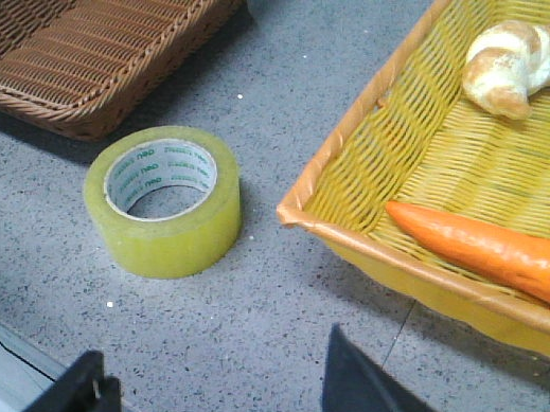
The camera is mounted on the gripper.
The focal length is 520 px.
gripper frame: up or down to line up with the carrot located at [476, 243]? To aim directly at the carrot located at [476, 243], the end effector must shift, in its own frame, down.
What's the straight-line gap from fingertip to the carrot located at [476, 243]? 25.1 cm from the fingertips.
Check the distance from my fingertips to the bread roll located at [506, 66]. About 39.5 cm.
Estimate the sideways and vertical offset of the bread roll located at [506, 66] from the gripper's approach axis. Move the gripper 22.0 cm to the right and 5.6 cm up.
